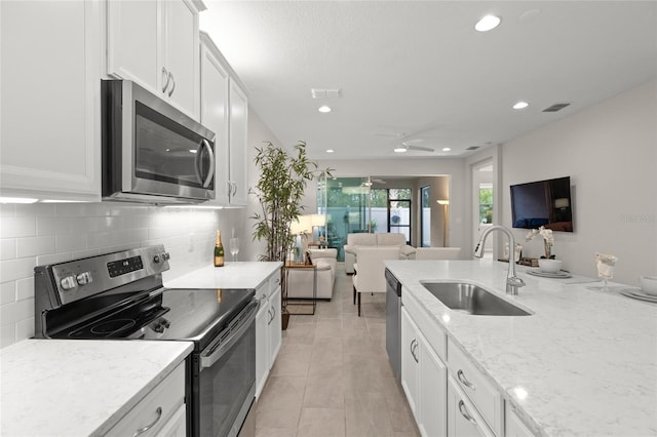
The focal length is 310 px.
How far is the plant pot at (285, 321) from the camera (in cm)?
365.6
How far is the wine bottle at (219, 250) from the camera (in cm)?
257.2
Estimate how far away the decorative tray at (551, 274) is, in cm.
209.4
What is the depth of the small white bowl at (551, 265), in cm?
209.2
